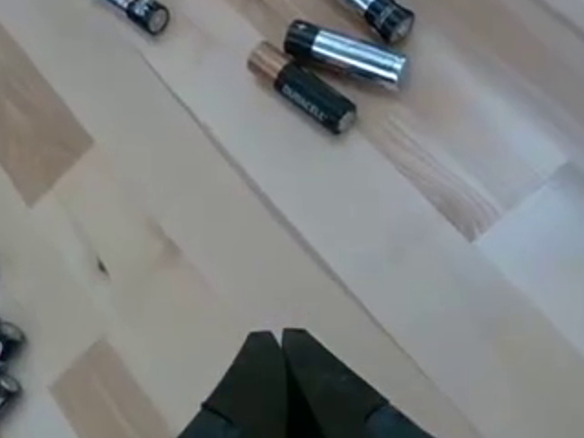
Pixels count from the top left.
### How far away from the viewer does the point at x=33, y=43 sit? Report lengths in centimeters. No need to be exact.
The camera is separated from the point at x=33, y=43 by 30 centimeters.

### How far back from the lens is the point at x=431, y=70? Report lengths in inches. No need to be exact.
The distance from the camera to the point at x=431, y=70 is 10 inches.

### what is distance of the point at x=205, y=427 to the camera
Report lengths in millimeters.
The distance between the lens and the point at x=205, y=427 is 67 millimeters.

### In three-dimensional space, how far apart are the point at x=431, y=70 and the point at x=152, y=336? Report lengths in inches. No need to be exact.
In the real scene, the point at x=431, y=70 and the point at x=152, y=336 are separated by 6 inches, point to point.

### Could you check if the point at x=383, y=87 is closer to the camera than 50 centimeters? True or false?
True

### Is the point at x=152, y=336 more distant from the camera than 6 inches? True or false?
True

